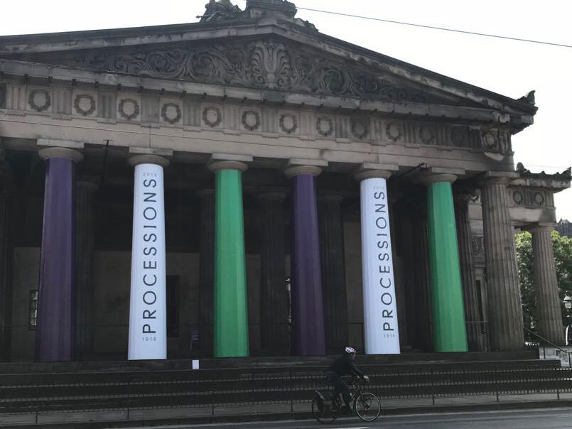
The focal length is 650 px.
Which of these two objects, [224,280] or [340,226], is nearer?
[224,280]

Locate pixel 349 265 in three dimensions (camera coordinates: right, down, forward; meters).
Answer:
(3.20, 2.57, 33.12)

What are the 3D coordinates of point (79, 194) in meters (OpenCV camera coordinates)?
(-8.45, -0.80, 26.20)

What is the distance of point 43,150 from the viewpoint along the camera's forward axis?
21.7 metres

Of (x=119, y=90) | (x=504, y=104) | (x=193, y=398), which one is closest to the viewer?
(x=193, y=398)

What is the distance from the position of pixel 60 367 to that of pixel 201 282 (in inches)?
369

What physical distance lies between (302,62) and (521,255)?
117 ft

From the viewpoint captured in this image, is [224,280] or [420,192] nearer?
[224,280]

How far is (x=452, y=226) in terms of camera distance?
1044 inches

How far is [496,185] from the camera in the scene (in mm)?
27547

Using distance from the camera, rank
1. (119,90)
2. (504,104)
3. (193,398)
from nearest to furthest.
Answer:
(193,398), (119,90), (504,104)

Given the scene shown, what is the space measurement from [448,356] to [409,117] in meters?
9.41

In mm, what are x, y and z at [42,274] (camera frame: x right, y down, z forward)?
(-7940, 1957, 20840)

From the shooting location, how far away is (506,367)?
23.6 meters

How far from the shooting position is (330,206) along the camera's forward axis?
3038 cm

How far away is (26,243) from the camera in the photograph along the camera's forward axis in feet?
91.0

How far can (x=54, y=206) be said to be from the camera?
69.9 feet

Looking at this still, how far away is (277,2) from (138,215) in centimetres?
1026

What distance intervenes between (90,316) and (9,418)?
35.4ft

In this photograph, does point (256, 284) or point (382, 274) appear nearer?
point (382, 274)

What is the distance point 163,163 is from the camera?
74.8 feet

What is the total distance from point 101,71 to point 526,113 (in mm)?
17526

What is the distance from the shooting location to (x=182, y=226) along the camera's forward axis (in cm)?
3043
